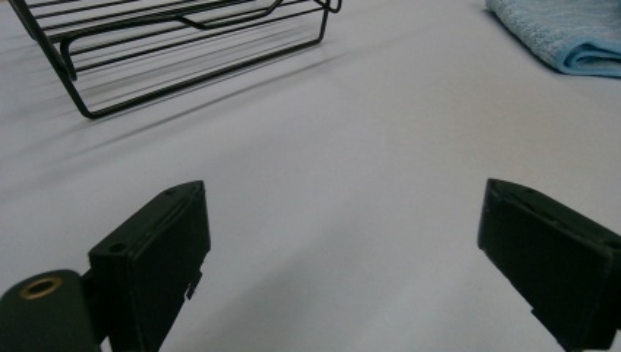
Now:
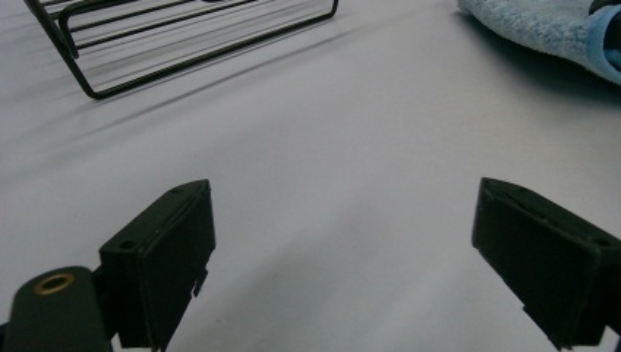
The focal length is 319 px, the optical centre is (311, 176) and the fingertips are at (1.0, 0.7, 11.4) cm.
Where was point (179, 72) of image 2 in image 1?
[172, 94]
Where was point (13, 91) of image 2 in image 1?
[9, 110]
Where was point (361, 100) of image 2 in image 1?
[347, 121]
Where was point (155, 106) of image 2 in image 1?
[149, 125]
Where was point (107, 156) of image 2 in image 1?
[100, 173]
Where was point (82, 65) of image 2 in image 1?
[79, 86]
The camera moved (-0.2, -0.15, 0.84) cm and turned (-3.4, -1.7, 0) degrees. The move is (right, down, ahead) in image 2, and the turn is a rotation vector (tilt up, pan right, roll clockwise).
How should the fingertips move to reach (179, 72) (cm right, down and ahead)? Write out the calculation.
In image 1: (172, 94)
Lens distortion: small
Corrected for the turn = (172, 94) rotated by (3.4, 1.7, 0) degrees = (181, 75)
Shift in y = 75 - 72 = 3 px, too small to triangulate
Depth by eye ≈ 21.3 cm
Right of the camera = (x - centre x) * depth / focal length = (179 - 311) * 21.3 / 319 = -8.8 cm
Down from the camera = (y - centre y) * depth / focal length = (72 - 176) * 21.3 / 319 = -6.9 cm
Offset = (right, down, depth) - fingertips = (-8.8, -6.9, 21.3) - (1.0, 0.7, 11.4) = (-9.8, -7.6, 9.9) cm
Between the fingers? no
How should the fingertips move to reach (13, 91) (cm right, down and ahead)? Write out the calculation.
In image 1: (9, 110)
Lens distortion: small
Corrected for the turn = (9, 110) rotated by (3.4, 1.7, 0) degrees = (22, 92)
Shift in x = 22 - 13 = 9 px, too small to triangulate
Depth by eye ≈ 18.9 cm
Right of the camera ≈ -17.8 cm
Down from the camera ≈ -5.1 cm
Offset = (right, down, depth) - fingertips = (-17.8, -5.1, 18.9) - (1.0, 0.7, 11.4) = (-18.8, -5.8, 7.5) cm
Between the fingers? no
